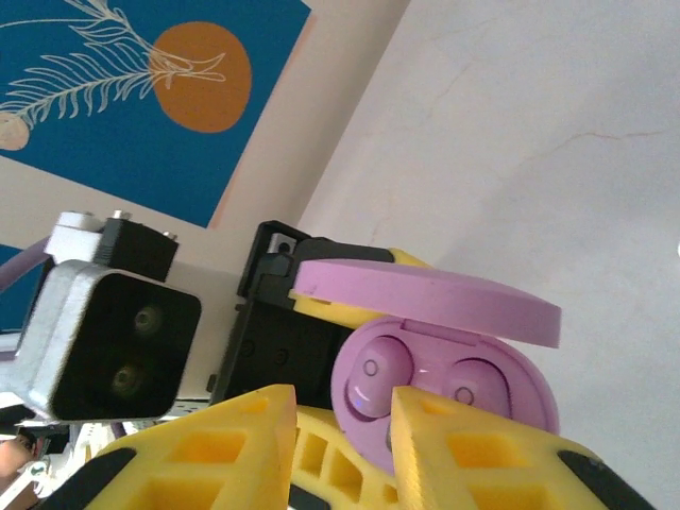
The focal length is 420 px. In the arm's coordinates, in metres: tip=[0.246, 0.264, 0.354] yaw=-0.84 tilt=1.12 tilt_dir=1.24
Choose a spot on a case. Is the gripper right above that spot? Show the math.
Case: at (425, 372)
Where the gripper would land: (377, 407)
Error right in the picture ≈ 0.012 m
Error up in the picture ≈ 0.008 m
Picture right, in the arm's axes = (cos(yaw), sin(yaw)) = (cos(-0.84), sin(-0.84)) = (0.667, -0.745)
Picture up, in the arm's axes = (-sin(yaw), cos(yaw)) = (0.745, 0.667)
Move = error right × picture right + error up × picture up = 0.012 × (0.667, -0.745) + 0.008 × (0.745, 0.667) = (0.014, -0.004) m
Goal = tip + move = (0.246, 0.264) + (0.014, -0.004) = (0.260, 0.260) m
Distance to move = √(0.014² + (-0.004)²) = 0.015 m
Lined up (within 0.02 m)? 0.015 < 0.02, so yes
